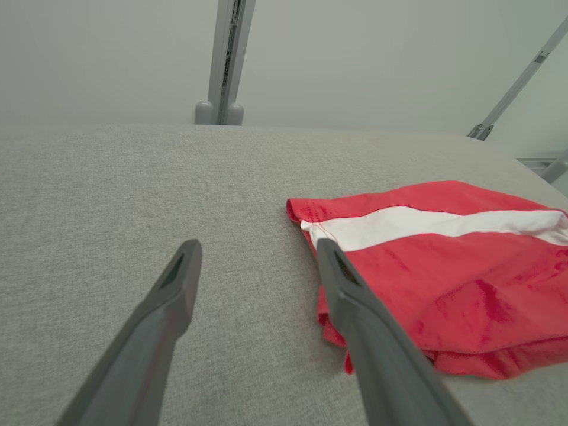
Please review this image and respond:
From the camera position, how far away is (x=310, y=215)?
22.7 cm

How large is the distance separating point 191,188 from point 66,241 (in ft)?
0.319

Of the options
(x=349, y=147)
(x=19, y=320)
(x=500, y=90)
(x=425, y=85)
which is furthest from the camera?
(x=500, y=90)

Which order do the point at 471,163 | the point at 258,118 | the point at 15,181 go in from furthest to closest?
the point at 258,118, the point at 471,163, the point at 15,181

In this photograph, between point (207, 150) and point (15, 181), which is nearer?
point (15, 181)

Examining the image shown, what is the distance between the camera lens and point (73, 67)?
0.478m

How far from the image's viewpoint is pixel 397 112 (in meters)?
0.870

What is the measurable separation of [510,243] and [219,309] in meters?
0.205

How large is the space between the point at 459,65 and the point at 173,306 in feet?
3.316

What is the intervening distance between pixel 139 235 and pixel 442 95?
96.8 cm

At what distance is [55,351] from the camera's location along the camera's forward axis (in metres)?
0.129

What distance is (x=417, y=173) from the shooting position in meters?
0.372

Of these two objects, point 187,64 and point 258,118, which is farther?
point 258,118

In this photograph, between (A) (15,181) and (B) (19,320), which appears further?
(A) (15,181)

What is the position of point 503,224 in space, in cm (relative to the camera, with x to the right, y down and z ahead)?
(16.7, 0.9, 22.6)

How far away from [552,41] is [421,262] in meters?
1.119

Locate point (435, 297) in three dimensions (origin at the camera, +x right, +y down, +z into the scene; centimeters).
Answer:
(8.6, 4.8, 16.8)

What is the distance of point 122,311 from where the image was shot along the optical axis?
151 mm

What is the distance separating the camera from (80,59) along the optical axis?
1.560 ft

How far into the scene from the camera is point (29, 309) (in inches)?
5.46

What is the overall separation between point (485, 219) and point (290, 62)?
540 mm

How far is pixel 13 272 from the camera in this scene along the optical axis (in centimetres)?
15.0

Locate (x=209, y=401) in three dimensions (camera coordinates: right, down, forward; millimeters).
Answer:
(-36, 92, 134)
